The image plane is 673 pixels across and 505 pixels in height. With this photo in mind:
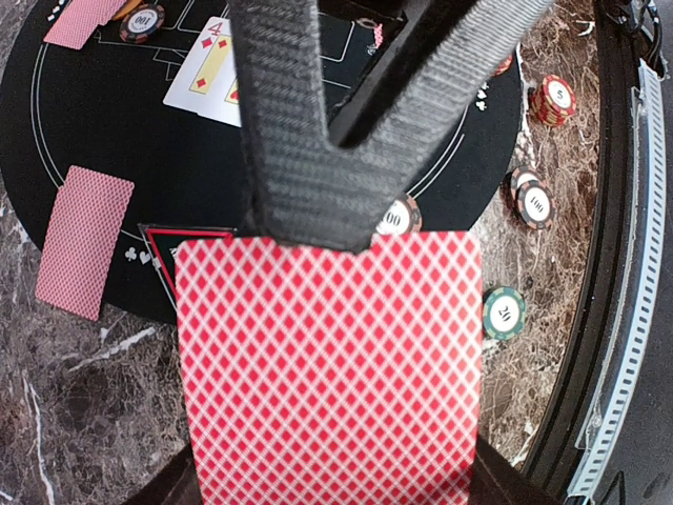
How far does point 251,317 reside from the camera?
69 mm

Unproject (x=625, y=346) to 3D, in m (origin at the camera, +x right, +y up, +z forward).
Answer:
(0.295, -0.092, 0.264)

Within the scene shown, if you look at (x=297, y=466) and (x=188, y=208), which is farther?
(x=188, y=208)

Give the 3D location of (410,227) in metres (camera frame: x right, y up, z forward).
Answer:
(0.056, 0.017, 0.236)

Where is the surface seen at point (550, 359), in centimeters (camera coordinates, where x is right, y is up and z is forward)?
(18.9, -8.9, 25.6)

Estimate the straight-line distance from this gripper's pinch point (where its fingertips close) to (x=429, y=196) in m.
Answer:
0.197

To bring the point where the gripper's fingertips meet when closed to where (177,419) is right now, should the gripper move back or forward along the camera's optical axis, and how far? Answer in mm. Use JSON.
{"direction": "forward", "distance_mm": 130}

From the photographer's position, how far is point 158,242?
22.5 centimetres

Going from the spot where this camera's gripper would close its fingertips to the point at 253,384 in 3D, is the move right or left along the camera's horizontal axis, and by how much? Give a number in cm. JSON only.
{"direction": "left", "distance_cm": 1.7}

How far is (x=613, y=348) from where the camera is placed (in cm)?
26.3

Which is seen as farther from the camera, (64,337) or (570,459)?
(570,459)

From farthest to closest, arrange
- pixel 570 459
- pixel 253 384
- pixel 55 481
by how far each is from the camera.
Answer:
pixel 570 459 → pixel 55 481 → pixel 253 384

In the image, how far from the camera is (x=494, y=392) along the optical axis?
249 millimetres

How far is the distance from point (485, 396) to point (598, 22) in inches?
18.07

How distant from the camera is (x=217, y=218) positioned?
0.232 metres

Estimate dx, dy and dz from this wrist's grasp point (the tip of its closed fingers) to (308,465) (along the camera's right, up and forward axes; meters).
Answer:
(-0.006, 0.009, -0.024)

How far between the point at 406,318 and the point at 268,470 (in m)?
0.045

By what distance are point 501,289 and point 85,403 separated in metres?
0.324

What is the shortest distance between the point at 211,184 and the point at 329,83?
0.372 ft

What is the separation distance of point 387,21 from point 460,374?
9.0 cm

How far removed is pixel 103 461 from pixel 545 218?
15.67 inches

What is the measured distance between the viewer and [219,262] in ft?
0.226

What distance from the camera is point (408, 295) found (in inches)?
2.73

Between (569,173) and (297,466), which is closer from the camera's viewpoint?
(297,466)

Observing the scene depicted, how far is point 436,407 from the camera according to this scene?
0.069m

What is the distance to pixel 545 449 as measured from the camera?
0.822 feet

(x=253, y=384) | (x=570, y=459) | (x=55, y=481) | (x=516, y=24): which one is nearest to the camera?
(x=516, y=24)
